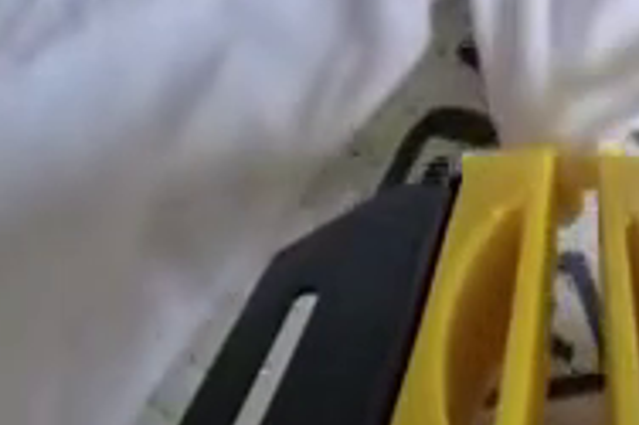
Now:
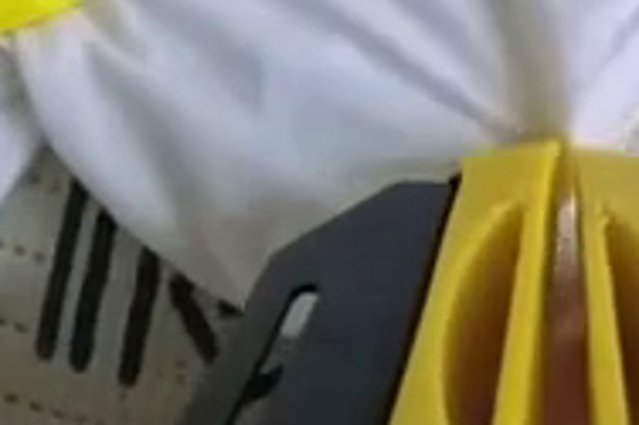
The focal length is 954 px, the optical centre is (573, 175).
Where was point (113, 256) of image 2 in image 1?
hidden
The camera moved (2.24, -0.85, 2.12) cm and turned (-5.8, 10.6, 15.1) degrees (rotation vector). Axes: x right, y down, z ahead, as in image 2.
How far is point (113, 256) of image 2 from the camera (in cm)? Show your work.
Match in image 1: hidden, so can't triangulate
Depth ≈ 17.9 cm
